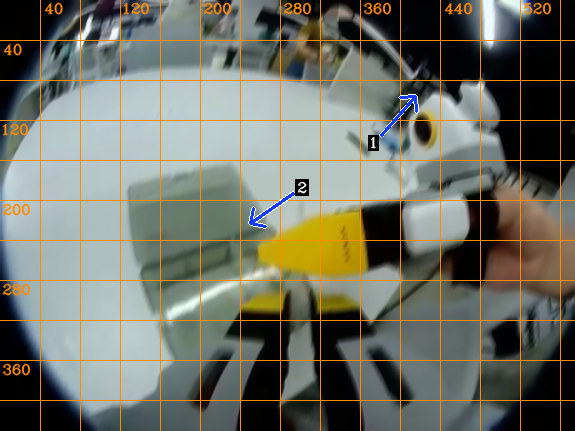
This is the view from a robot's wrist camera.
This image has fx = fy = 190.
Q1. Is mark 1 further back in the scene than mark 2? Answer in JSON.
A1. {"estimate": true}

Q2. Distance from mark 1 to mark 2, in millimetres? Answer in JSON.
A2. {"estimate_mm": 2267}

